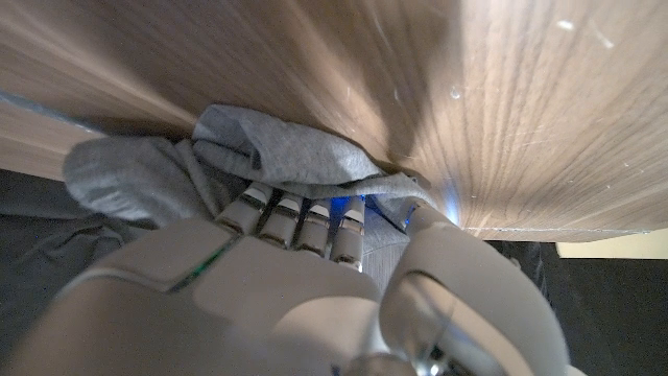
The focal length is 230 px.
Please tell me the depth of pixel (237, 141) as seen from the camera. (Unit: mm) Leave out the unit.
124
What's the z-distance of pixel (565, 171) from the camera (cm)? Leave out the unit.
18.5
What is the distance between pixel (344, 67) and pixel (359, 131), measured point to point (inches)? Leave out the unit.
1.6
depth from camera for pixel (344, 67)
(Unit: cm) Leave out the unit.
9.4
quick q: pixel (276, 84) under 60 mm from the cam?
no
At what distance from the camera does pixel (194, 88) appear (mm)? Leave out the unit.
109
